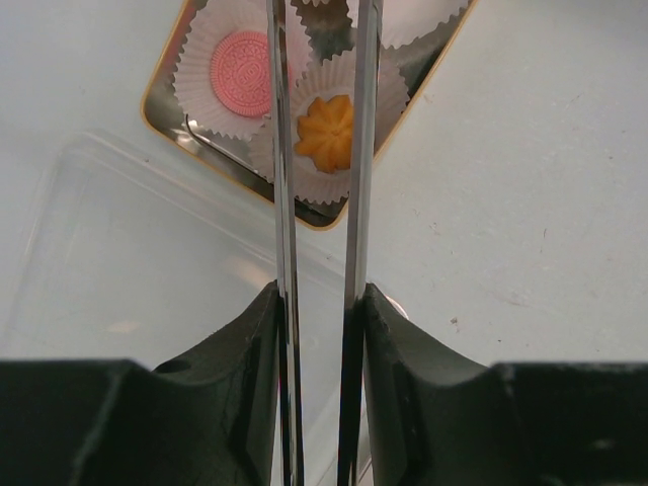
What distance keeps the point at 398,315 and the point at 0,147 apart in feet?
0.960

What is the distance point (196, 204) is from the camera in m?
0.251

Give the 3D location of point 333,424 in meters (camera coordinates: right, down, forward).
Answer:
(0.004, 0.122, 0.270)

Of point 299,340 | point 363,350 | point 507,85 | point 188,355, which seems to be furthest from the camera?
point 299,340

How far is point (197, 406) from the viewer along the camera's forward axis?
5.2 cm

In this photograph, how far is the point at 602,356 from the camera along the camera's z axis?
0.238m

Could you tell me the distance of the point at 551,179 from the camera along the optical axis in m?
0.222

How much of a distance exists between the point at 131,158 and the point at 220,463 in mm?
230

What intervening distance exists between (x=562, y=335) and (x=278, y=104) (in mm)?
214

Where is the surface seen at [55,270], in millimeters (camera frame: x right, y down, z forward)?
(-190, 17, 273)

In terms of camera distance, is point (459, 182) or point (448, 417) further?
point (459, 182)

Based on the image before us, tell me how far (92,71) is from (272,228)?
0.484 feet

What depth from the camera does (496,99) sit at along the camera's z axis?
218 millimetres

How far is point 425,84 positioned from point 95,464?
0.209 metres

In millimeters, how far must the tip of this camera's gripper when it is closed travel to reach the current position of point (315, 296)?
105

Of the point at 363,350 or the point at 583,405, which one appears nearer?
the point at 583,405

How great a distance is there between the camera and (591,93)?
0.694ft

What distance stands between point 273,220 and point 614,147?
197 mm

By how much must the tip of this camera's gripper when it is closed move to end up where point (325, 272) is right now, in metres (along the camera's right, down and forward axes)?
(0.001, -0.001, 0.100)

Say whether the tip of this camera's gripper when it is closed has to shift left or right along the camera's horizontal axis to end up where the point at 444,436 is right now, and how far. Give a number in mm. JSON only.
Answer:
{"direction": "right", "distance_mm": 18}

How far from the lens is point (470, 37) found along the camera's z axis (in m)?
0.213

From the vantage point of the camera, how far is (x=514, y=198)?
22.7 cm

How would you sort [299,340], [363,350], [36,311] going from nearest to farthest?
[363,350], [299,340], [36,311]

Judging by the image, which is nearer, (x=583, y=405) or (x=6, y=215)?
(x=583, y=405)

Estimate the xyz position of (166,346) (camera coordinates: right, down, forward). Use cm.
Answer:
(-11.2, 7.0, 27.4)

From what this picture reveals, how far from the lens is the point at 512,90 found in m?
0.216

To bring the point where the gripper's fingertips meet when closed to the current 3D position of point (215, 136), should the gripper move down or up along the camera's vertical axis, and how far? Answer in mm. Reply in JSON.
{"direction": "up", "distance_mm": 76}
